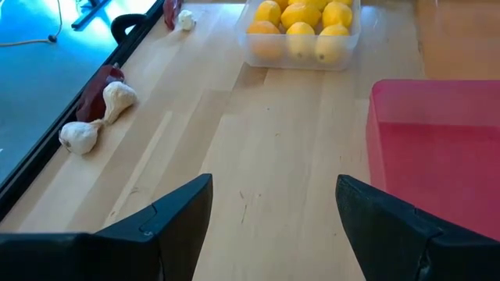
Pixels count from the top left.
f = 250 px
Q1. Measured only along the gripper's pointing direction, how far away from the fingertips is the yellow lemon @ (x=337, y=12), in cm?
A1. 36.7 centimetres

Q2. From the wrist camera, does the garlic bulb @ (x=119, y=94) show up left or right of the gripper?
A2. left

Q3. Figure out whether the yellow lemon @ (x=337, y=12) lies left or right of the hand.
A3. right

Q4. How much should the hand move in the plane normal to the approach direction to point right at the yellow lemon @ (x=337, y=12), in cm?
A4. right 13.0 centimetres, up 11.6 centimetres

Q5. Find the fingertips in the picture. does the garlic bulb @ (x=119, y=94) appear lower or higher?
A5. higher

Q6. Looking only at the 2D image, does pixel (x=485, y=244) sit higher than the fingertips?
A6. no

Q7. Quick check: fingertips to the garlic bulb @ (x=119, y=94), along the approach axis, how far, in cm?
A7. 29.4 centimetres

